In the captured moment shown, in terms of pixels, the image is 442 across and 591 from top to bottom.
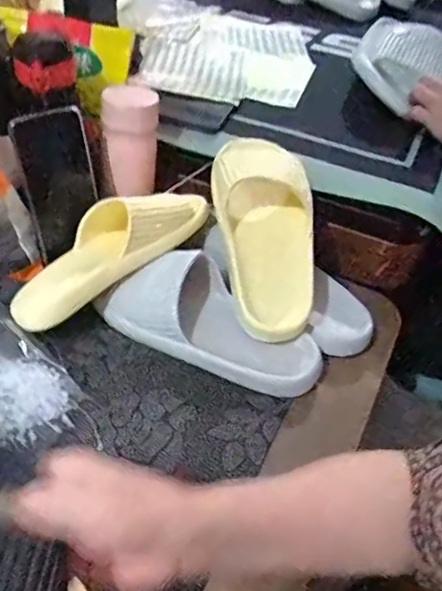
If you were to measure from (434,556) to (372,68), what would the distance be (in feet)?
2.01

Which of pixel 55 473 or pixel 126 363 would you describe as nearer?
pixel 55 473

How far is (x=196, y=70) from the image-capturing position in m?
0.84

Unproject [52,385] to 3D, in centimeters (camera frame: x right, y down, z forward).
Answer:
(-15.0, 8.0, 47.1)

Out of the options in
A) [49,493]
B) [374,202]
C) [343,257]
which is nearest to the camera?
[49,493]

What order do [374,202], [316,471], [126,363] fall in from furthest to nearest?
[374,202]
[126,363]
[316,471]

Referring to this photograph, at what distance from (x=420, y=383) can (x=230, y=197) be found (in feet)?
1.51

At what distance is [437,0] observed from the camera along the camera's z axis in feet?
3.83

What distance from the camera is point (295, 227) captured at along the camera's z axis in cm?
59.4

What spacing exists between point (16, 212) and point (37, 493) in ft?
1.24

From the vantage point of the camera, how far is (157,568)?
0.29 m

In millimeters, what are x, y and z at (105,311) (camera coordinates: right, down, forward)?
(-122, 17, 564)

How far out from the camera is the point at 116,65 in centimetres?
65.9

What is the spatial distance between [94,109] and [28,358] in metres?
0.34

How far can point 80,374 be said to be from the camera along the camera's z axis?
1.683 ft

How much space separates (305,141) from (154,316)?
12.88 inches

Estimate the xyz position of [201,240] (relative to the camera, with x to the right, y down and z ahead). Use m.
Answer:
(-0.023, -0.063, 0.643)

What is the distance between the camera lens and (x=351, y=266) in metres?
0.71

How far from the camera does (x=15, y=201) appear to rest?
566mm

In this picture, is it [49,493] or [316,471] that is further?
[316,471]

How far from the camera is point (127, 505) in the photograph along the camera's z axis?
28.8 cm

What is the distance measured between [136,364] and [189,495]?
23.7cm

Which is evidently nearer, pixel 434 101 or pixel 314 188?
pixel 314 188
